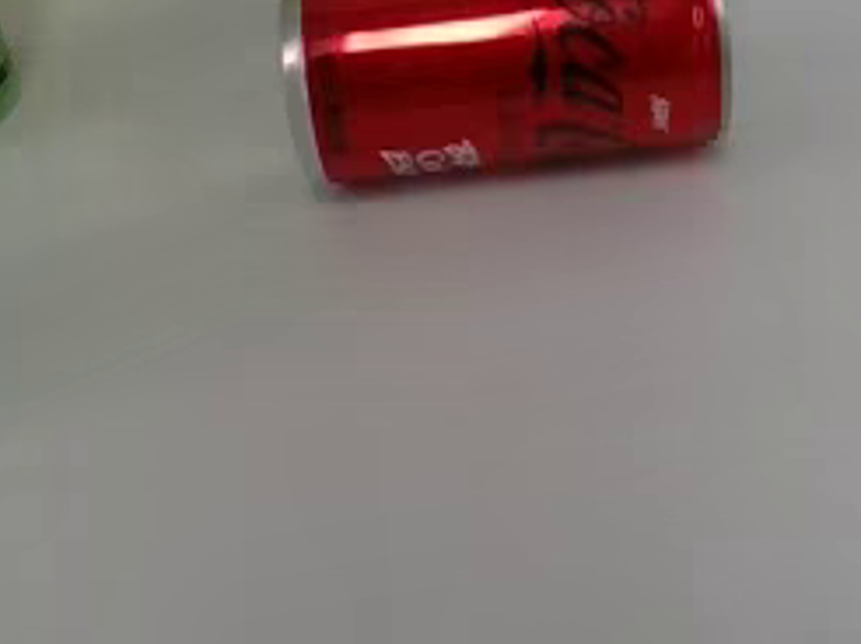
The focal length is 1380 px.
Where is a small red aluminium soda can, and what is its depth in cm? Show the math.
Location: (533, 57)
Opposite edges: (290, 88), (724, 35)
Apparent size = √((724 - 290)² + (88 - 35)²) = 437 px
Physical size ≈ 10.2 cm
Depth = focal length × physical size / apparent size = 1380 × 10.2 / 437 = 32.2 cm
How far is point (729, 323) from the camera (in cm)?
29.8
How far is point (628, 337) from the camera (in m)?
0.299
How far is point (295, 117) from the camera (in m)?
0.331
